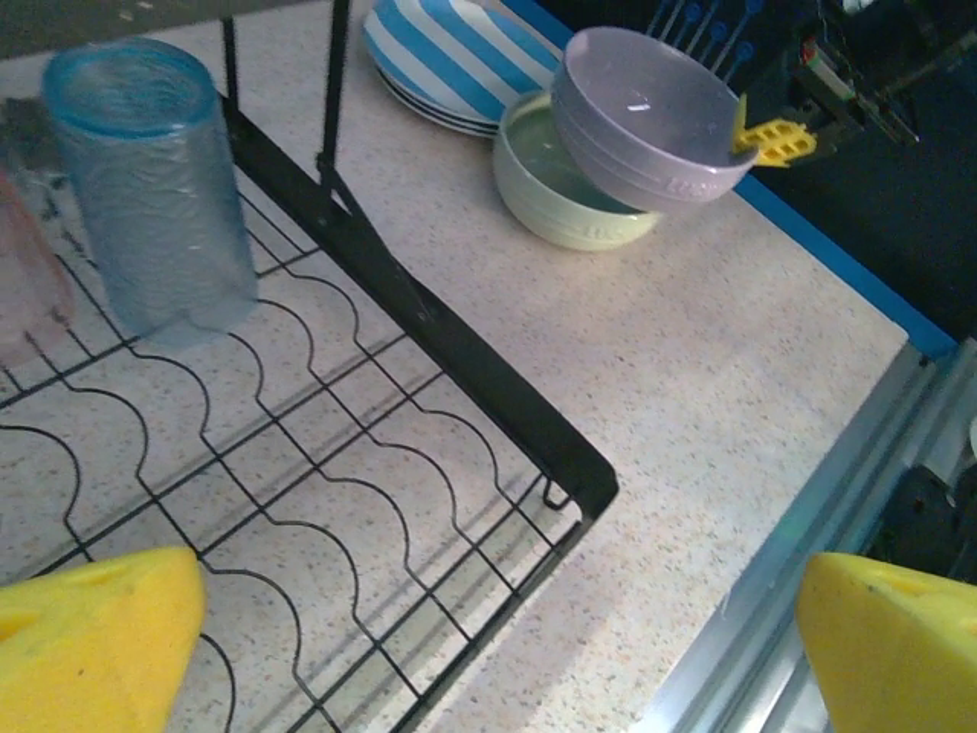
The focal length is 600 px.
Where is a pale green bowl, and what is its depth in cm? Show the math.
Location: (565, 214)
Edge pixels: (501, 122), (617, 248)
Size in pixels = √((617 - 501)² + (248 - 122)²) = 171 px
Actual size ≈ 13.7 cm
Depth = focal length × actual size / size in pixels = 600 × 13.7 / 171 = 48.1 cm
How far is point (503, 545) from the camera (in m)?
0.353
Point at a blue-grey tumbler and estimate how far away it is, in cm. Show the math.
Location: (145, 184)
Edge pixels: (81, 213), (233, 163)
Size in pixels = √((233 - 81)² + (213 - 163)²) = 160 px
Actual size ≈ 7.4 cm
Depth = focal length × actual size / size in pixels = 600 × 7.4 / 160 = 27.8 cm
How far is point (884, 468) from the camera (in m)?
0.474
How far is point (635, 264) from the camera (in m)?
0.525
